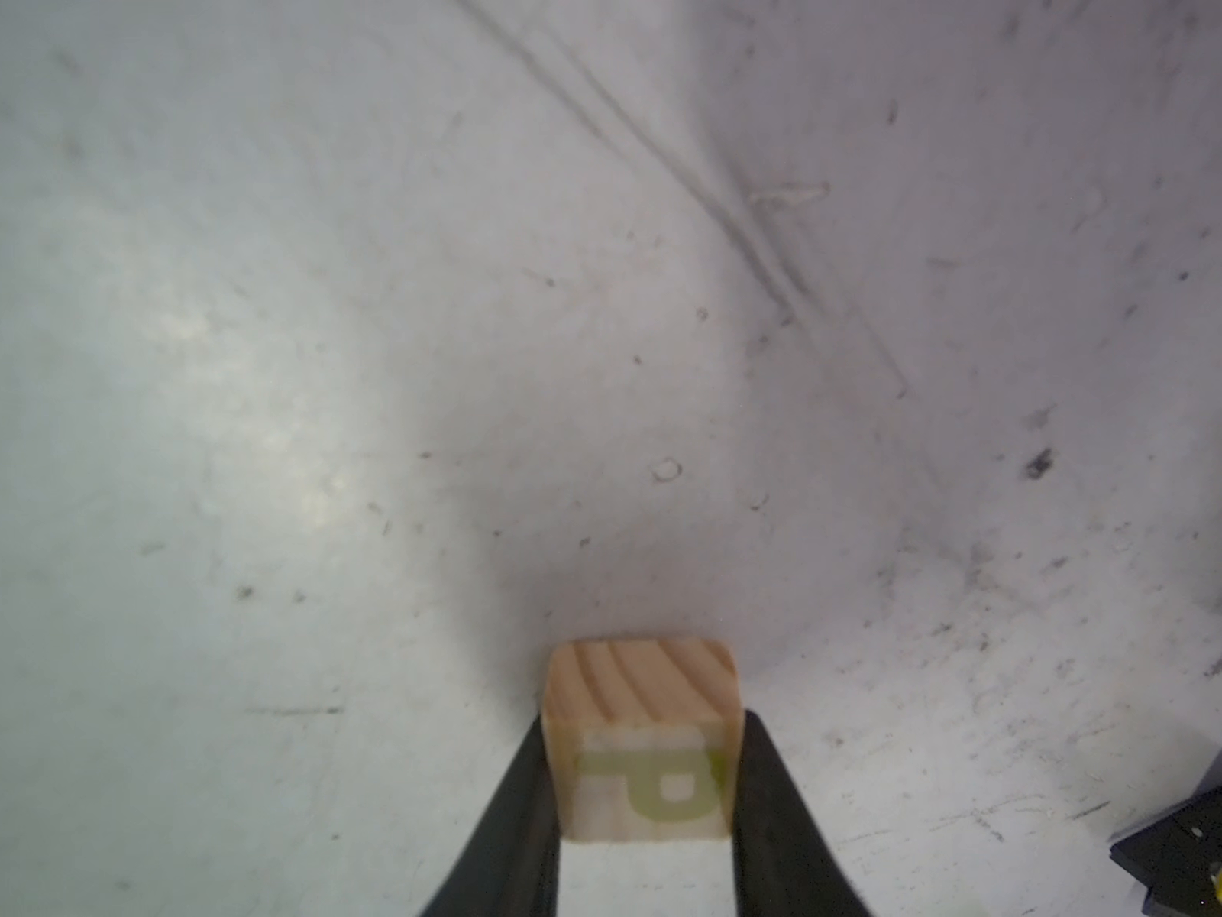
Do you know how wide the block is?
=> 29 millimeters.
Compute the depth of the block in camera coordinates.
=> 77 millimeters.
